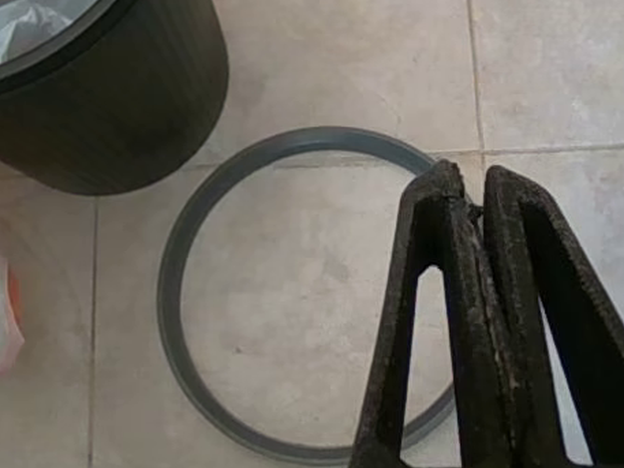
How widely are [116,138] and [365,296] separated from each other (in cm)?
21.1

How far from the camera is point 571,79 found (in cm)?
66.2

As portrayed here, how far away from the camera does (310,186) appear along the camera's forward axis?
2.197 ft

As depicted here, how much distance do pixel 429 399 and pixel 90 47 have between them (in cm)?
34.2

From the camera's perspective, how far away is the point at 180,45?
0.54 meters

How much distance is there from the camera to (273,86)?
68.7cm

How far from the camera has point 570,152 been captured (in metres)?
0.65

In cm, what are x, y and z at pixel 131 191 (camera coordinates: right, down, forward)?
(-13.2, -3.2, 67.9)

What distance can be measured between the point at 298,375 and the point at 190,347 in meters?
0.08

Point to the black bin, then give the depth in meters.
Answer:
[120,104], 0.529 meters

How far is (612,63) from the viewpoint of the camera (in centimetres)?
66.0

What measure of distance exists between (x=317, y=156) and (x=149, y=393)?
21.4 centimetres

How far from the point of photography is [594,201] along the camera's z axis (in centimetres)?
64.4

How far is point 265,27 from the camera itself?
69.7 cm

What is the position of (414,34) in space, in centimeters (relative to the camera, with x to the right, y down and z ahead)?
(8.3, -15.7, 68.2)
